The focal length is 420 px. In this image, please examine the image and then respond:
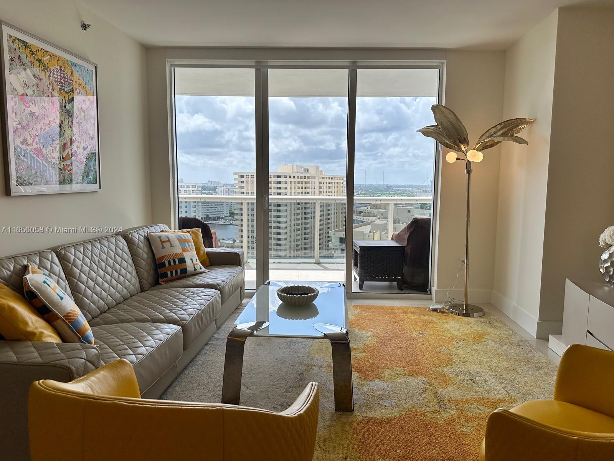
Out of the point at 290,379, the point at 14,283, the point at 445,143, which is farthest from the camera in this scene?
the point at 445,143

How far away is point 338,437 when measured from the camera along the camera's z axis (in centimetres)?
198

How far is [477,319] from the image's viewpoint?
380 cm

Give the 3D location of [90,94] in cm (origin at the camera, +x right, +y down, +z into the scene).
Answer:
(-164, -103, 318)

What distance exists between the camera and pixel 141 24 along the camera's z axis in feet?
11.5

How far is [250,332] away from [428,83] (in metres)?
3.29

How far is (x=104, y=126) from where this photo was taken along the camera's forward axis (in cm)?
342

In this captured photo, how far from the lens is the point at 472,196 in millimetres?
4219

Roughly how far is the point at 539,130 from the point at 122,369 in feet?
11.3

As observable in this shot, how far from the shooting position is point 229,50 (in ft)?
13.6

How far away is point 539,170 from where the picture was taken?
133 inches

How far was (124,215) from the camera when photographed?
380cm

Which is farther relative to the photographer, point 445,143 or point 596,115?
point 445,143

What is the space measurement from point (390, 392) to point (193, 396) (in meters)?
1.11

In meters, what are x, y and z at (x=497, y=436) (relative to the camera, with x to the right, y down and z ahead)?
(0.46, 0.50, 1.02)

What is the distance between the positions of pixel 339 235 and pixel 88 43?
282 centimetres

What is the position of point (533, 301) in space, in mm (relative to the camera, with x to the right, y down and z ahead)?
(1864, 587, 3461)

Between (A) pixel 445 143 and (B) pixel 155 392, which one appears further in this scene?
(A) pixel 445 143

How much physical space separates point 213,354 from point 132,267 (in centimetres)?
89

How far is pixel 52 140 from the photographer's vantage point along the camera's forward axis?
275 centimetres

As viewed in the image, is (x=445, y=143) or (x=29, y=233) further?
(x=445, y=143)

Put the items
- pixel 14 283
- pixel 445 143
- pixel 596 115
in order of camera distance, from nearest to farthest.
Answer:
pixel 14 283 < pixel 596 115 < pixel 445 143

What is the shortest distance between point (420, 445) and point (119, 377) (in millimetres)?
1363
